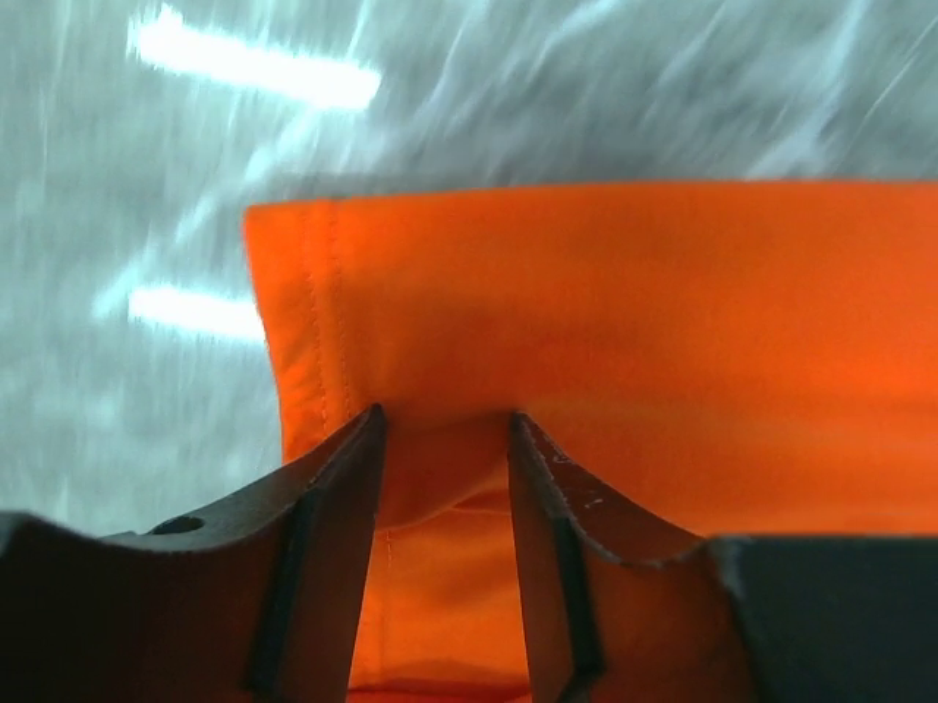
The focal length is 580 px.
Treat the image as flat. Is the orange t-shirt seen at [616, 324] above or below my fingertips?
Above
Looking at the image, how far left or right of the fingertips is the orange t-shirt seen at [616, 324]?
Right 1.7in
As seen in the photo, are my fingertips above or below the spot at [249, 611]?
Above
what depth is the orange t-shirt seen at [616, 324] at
About 5.5in
